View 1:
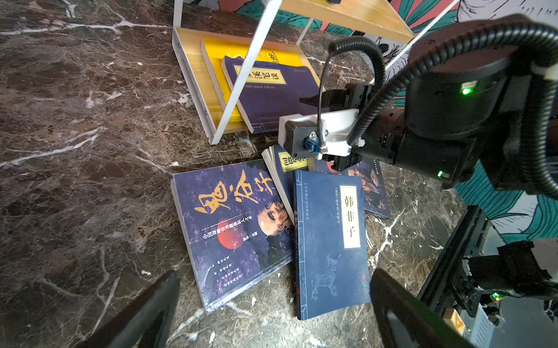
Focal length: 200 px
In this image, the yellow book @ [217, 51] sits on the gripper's left.
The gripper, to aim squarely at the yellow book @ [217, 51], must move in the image up.
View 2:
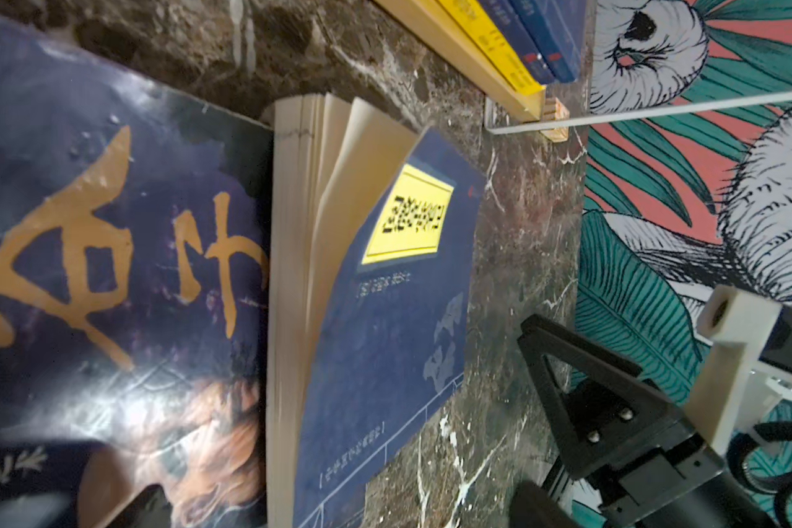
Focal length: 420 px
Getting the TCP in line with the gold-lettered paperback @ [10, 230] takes 57 mm left and 60 mm up.
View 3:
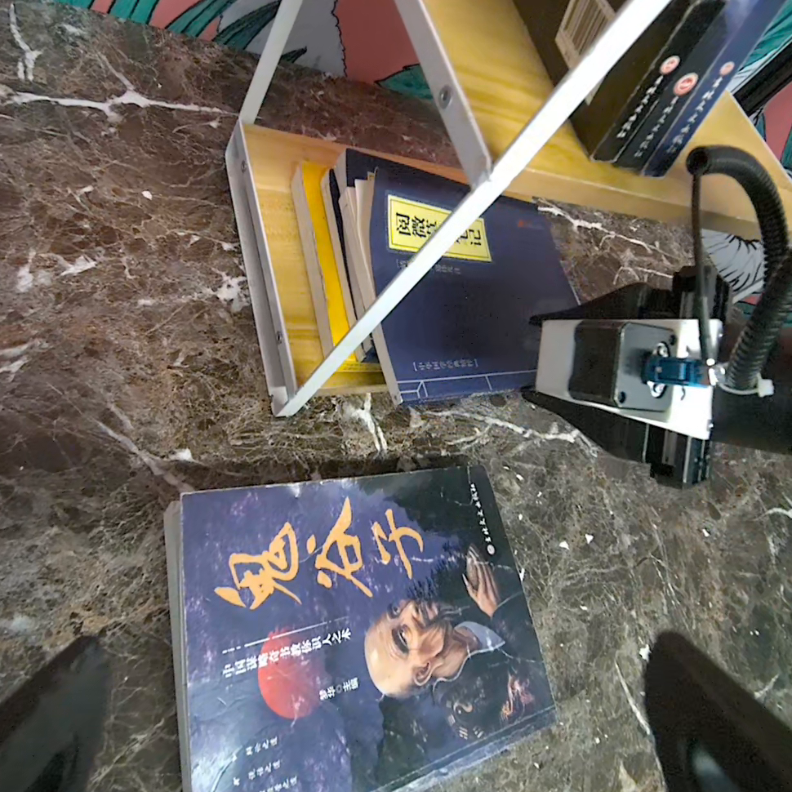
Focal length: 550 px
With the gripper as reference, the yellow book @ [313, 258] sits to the left.
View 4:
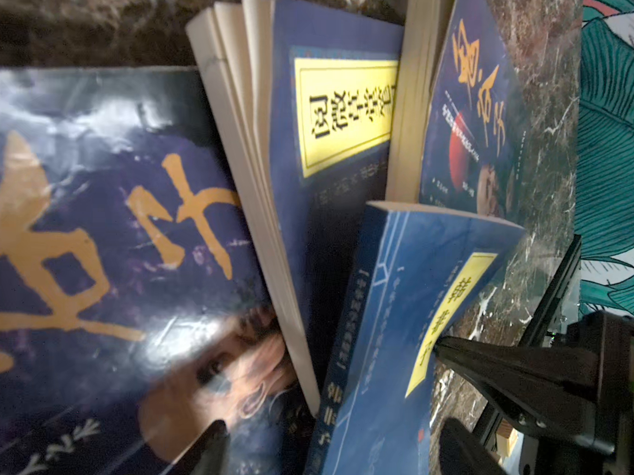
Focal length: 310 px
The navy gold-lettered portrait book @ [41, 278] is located 82 mm from the end effector's fingertips.
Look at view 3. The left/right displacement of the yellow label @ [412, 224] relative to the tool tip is 29 mm right.
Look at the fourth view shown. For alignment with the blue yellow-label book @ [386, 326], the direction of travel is right.
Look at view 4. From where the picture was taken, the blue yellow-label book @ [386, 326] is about 111 mm away.
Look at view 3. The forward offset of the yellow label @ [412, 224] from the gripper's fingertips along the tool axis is 280 mm.
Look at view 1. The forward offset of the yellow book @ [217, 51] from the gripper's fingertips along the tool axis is 305 mm.
